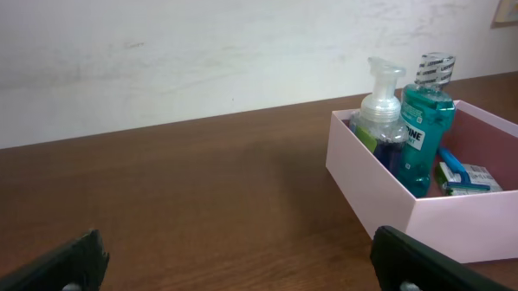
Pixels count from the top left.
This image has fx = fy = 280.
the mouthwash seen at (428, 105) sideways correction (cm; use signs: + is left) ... -21
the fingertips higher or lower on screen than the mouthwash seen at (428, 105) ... lower
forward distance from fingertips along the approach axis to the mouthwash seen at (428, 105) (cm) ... 23
